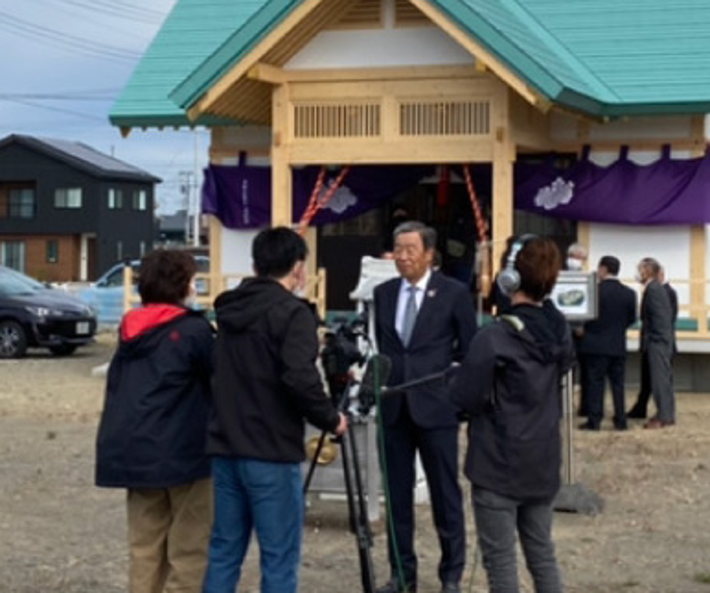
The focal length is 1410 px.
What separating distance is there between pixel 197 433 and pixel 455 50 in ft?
38.5

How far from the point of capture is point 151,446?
575cm

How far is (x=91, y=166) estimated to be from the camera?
65128 mm

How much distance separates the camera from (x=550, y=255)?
5700 mm

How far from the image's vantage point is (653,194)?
1750cm

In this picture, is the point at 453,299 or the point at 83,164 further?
the point at 83,164

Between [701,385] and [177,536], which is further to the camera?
[701,385]

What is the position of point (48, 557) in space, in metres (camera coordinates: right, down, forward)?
(-1.76, 1.49, 8.18)

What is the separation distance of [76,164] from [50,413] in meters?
50.9

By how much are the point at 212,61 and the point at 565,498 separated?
28.6 feet

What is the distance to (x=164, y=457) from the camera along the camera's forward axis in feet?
18.8

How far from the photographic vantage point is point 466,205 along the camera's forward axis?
19.9 meters

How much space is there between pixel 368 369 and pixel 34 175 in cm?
6141

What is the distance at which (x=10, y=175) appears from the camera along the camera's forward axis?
6594 centimetres

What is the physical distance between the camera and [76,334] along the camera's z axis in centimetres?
2200

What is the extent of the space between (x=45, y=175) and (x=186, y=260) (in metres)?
61.2

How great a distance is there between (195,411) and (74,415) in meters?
9.43

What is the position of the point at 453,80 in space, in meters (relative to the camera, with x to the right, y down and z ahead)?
(1.17, -2.58, 16.76)

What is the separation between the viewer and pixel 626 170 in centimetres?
1761

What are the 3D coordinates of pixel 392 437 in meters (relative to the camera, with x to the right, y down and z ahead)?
(0.19, 0.72, 7.20)

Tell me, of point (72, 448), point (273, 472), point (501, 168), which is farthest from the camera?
point (501, 168)

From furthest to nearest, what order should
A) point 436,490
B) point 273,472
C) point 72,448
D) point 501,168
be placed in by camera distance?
point 501,168 → point 72,448 → point 436,490 → point 273,472

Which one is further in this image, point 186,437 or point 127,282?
point 127,282
